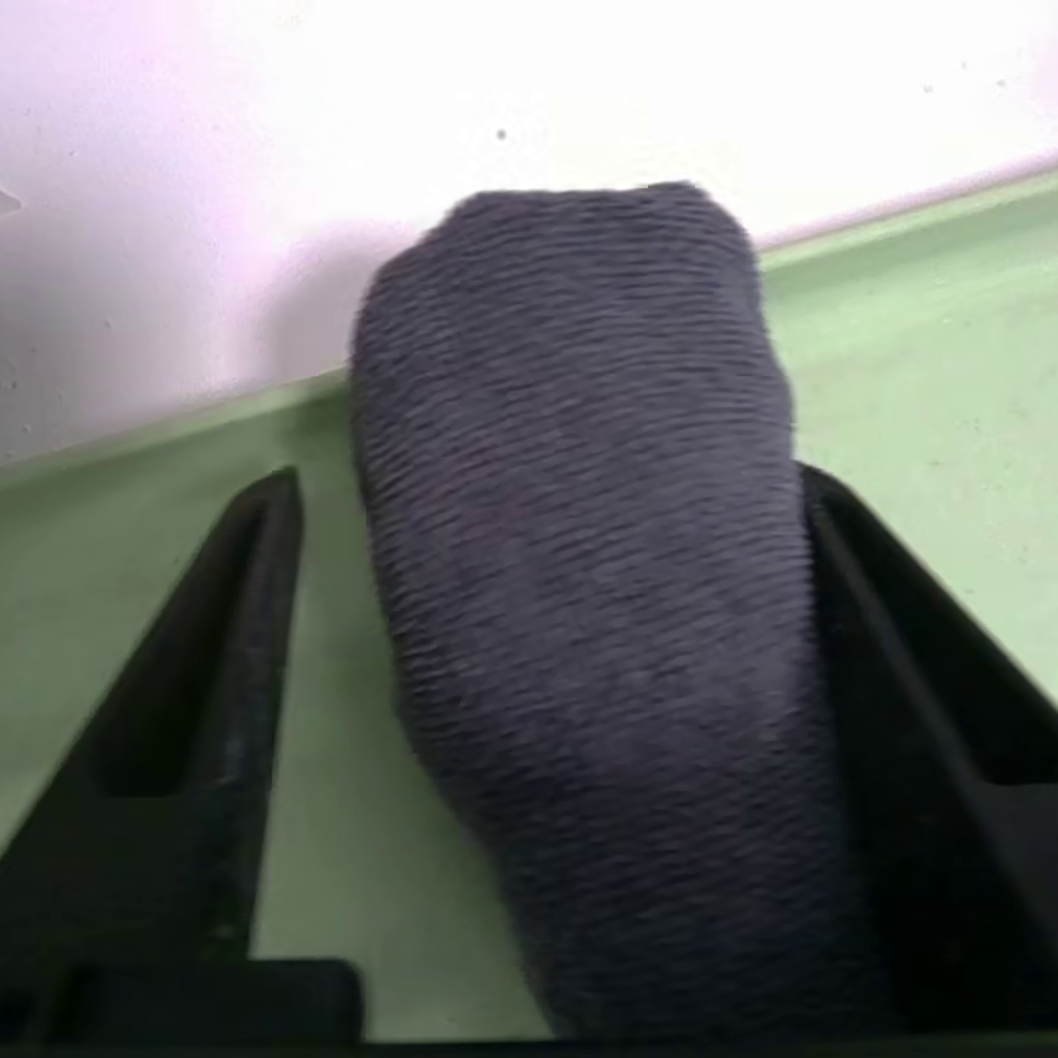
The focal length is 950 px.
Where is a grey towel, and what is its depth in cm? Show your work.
Pixel: (573, 401)
Endpoints: (397, 658), (809, 591)
Size in pixels = sqrt((809 - 397)**2 + (658 - 591)**2) = 417 px
True size ~ 4.4 cm
Distance = focal length * true size / size in pixels = 950 * 4.4 / 417 = 10.0 cm
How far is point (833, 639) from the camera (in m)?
0.099
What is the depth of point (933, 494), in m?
0.139
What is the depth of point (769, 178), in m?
0.151
